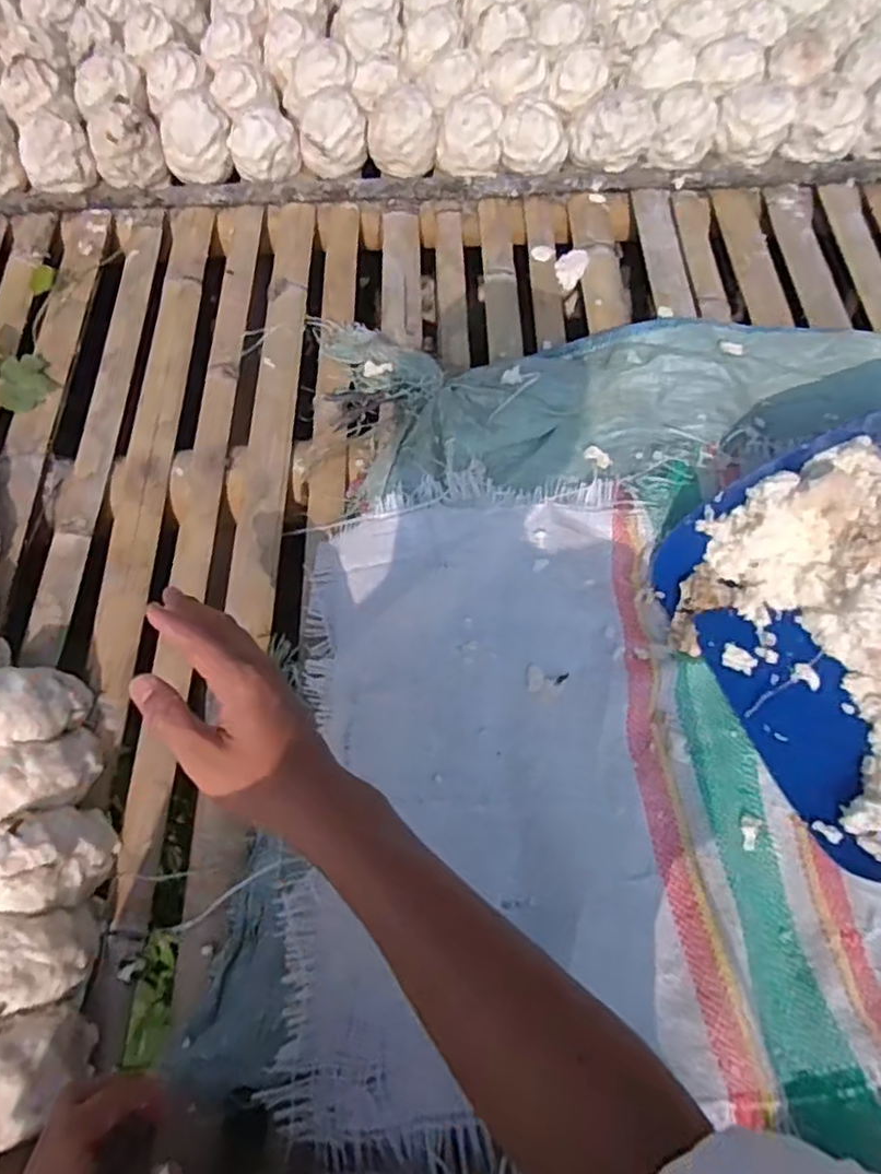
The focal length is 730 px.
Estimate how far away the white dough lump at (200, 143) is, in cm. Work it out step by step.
Endpoints: (195, 90), (195, 184)
Actual size ~ 11.6 cm
Size in pixels = 184 - 90 = 94 px
Distance from the camera = focal length * actual size / size in pixels = 730 * 11.6 / 94 = 90.1 cm
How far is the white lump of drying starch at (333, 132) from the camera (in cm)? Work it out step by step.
Endpoints: (333, 87), (333, 179)
Actual size ~ 11.4 cm
Size in pixels = 179 - 87 = 92 px
Distance from the camera = focal length * actual size / size in pixels = 730 * 11.4 / 92 = 90.5 cm
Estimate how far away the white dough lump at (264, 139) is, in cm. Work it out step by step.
Endpoints: (264, 106), (264, 181)
Actual size ~ 9.2 cm
Size in pixels = 181 - 106 = 75 px
Distance from the camera = focal length * actual size / size in pixels = 730 * 9.2 / 75 = 89.5 cm
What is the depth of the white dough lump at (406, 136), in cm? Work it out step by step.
Endpoints: (403, 84), (403, 179)
Actual size ~ 11.7 cm
Size in pixels = 179 - 84 = 95 px
Distance from the camera = focal length * actual size / size in pixels = 730 * 11.7 / 95 = 89.9 cm
